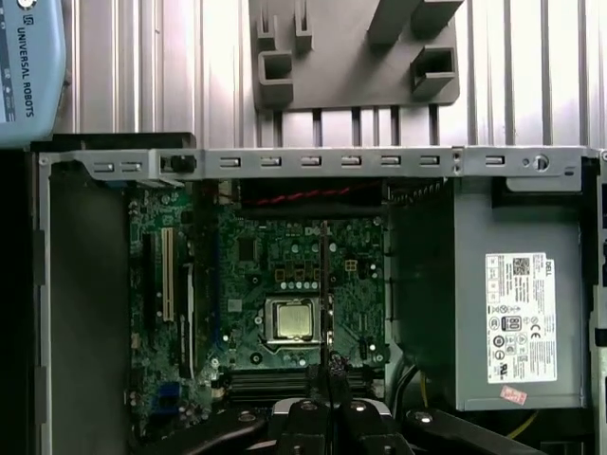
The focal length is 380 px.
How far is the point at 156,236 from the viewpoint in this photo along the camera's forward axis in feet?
1.170

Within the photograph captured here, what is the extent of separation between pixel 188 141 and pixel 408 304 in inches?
8.50

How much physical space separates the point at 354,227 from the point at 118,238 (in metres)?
0.218

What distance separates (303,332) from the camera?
14.04 inches

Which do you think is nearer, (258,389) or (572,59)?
(258,389)

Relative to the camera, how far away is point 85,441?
0.267 meters

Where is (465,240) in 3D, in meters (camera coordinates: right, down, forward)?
(0.097, 0.005, 0.224)

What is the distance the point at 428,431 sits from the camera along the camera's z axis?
0.108 meters

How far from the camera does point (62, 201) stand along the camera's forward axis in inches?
9.49

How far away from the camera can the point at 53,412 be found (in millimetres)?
217

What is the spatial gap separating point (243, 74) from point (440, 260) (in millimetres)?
266

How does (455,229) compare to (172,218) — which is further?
(172,218)

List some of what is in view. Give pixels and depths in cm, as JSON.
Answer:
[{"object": "processor", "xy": [292, 319], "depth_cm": 35.6}]

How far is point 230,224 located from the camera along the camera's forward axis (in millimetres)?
361

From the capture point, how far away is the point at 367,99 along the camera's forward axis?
37.6cm

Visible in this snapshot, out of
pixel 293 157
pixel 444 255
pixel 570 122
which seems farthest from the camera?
pixel 570 122

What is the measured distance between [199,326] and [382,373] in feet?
0.602

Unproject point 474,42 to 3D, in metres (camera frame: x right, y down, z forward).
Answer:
(0.178, -0.197, 0.384)
